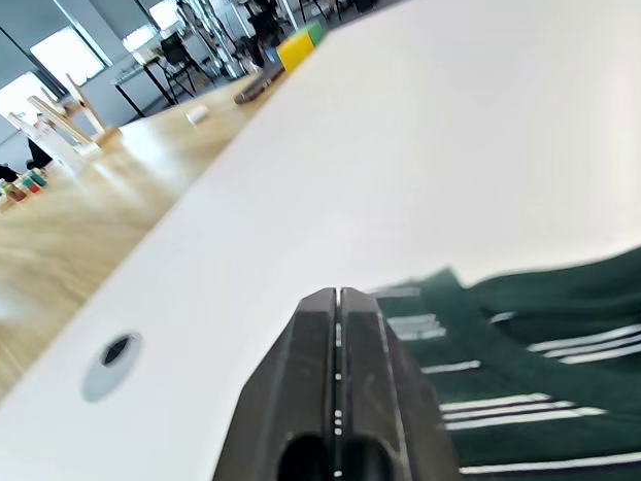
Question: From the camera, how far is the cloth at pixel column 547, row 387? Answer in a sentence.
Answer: Along the camera's viewing axis, the cloth at pixel column 547, row 387 is 4.4 in out.

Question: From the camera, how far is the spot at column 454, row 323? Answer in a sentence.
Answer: Along the camera's viewing axis, the spot at column 454, row 323 is 5.7 in out.

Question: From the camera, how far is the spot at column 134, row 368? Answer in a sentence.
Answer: Along the camera's viewing axis, the spot at column 134, row 368 is 8.8 in out.

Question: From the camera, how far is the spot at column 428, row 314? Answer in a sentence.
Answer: Along the camera's viewing axis, the spot at column 428, row 314 is 6.0 in out.

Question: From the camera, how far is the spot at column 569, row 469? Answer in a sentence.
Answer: Along the camera's viewing axis, the spot at column 569, row 469 is 3.7 in out.

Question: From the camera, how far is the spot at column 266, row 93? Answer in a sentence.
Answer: Along the camera's viewing axis, the spot at column 266, row 93 is 23.8 in out.

